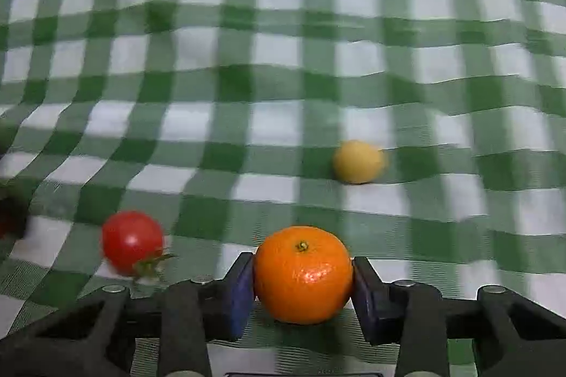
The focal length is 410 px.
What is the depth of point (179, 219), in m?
0.204
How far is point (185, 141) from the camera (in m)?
0.258
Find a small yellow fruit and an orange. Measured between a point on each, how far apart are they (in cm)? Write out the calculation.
Small yellow fruit: pixel (358, 162), depth ≈ 23.1 cm
Orange: pixel (304, 271), depth ≈ 12.2 cm
Gap in the image plane ≈ 4.7 cm
Depth gap = 23.1 - 12.2 = 10.9 cm
Straight-line distance = √(gap in the image plane² + depth gap²) = √(4.7² + 10.9²) = 11.9 cm
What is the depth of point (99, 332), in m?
0.069
